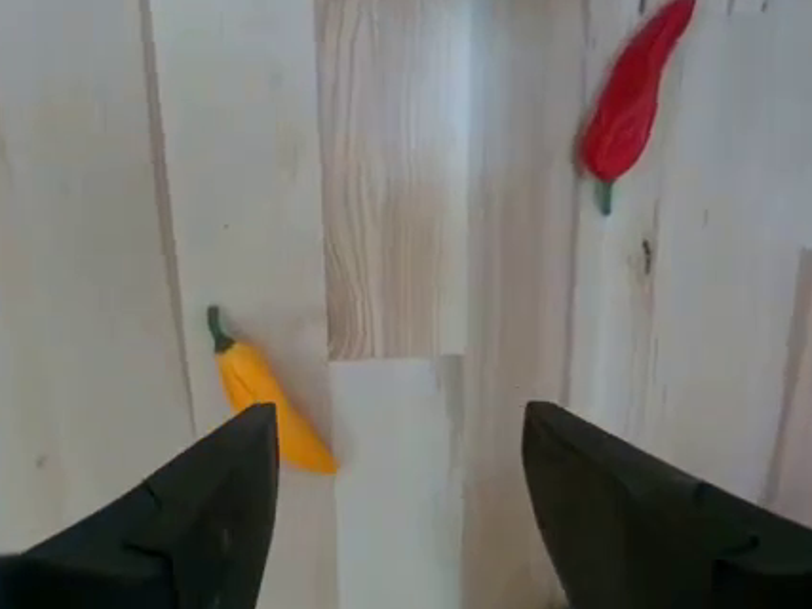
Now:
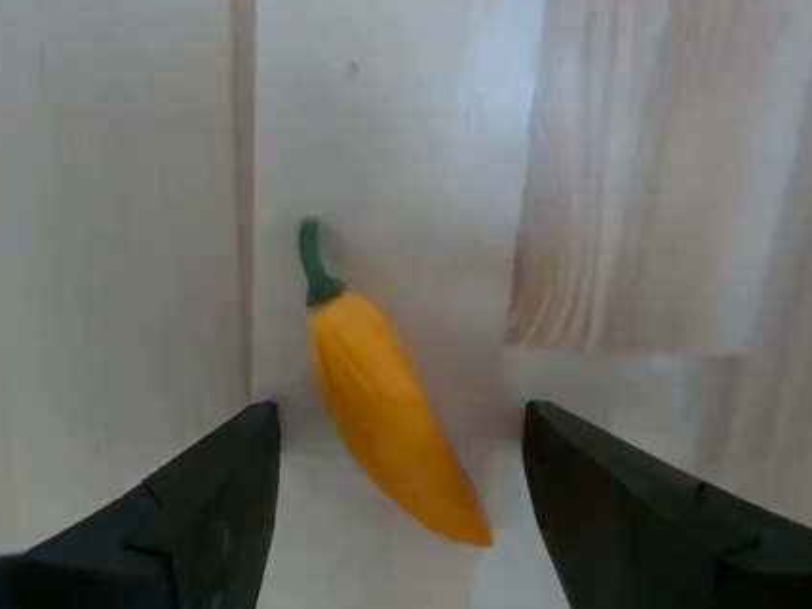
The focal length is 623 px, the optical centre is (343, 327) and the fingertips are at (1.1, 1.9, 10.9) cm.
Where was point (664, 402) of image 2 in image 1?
[423, 385]
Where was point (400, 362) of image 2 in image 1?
[267, 378]
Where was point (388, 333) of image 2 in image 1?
[260, 363]
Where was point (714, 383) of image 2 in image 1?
[449, 373]
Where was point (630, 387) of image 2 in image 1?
[402, 380]
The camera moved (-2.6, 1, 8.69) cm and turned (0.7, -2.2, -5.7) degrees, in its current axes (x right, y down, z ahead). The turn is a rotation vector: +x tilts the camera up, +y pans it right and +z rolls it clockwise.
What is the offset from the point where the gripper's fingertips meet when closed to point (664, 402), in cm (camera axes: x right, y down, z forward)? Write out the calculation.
In image 1: (423, 385)
Lens distortion: small
Corrected for the turn = (423, 385) rotated by (-0.7, 2.2, 5.7) degrees = (441, 402)
Parallax in x = 441 - 664 = -223 px
Pixels from centre = 441 - 343 = 98 px
Depth = (focal length * move right - pixels from centre * move ahead) / parallax = (623 * (-2.6) - 98 * 8.69) / (-223) = (-1619.8 - 851.62) / (-223) = -2471.42 / (-223) = 11.1 cm
Right of the camera = (x - centre x) * depth / focal length = (664 - 343) * 11.1 / 623 = 5.7 cm
Down from the camera = (y - centre y) * depth / focal length = (402 - 327) * 11.1 / 623 = 1.3 cm
Offset = (right, down, depth) - fingertips = (5.7, 1.3, 11.1) - (1.1, 1.9, 10.9) = (4.6, -0.6, 0.2) cm
Between the fingers? maybe
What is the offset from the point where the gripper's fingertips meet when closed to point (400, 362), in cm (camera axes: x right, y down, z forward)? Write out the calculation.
In image 1: (267, 378)
Lens distortion: small
Corrected for the turn = (267, 378) rotated by (-0.7, 2.2, 5.7) degrees = (286, 379)
Parallax in x = 286 - 400 = -114 px
Pixels from centre = 286 - 343 = -57 px
Depth = (focal length * move right - pixels from centre * move ahead) / parallax = (623 * (-2.6) - (-57) * 8.69) / (-114) = (-1619.8 - (-495.33)) / (-114) = -1124.47 / (-114) = 9.9 cm
Right of the camera = (x - centre x) * depth / focal length = (400 - 343) * 9.9 / 623 = 0.9 cm
Down from the camera = (y - centre y) * depth / focal length = (362 - 327) * 9.9 / 623 = 0.6 cm
Offset = (right, down, depth) - fingertips = (0.9, 0.6, 9.9) - (1.1, 1.9, 10.9) = (-0.2, -1.3, -1.0) cm
Between the fingers? maybe
